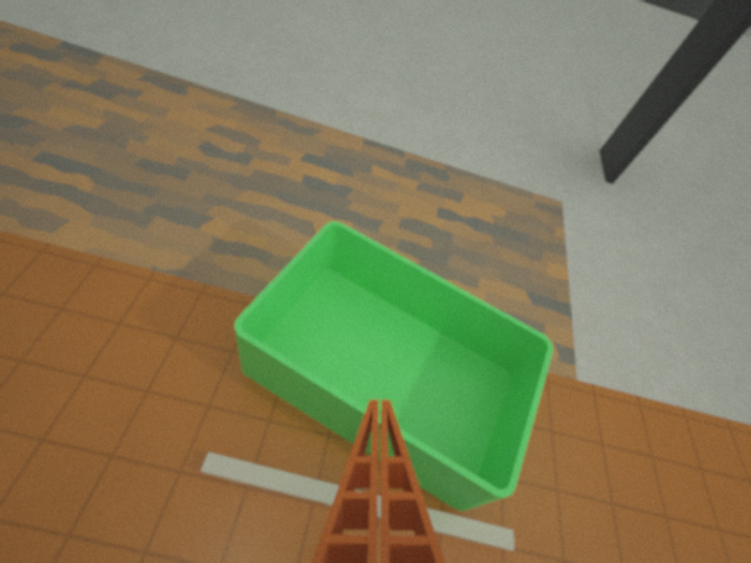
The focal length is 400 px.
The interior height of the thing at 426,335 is 58 millimeters.
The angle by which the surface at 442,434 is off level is 0°.
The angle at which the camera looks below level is 53°.
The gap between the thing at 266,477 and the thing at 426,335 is 5 millimeters.
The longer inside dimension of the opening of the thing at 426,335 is 186 millimeters.
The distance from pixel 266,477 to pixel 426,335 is 164 millimeters.
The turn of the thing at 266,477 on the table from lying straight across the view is 11°.
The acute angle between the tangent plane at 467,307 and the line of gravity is 1°.
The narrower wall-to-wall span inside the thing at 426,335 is 114 millimeters.
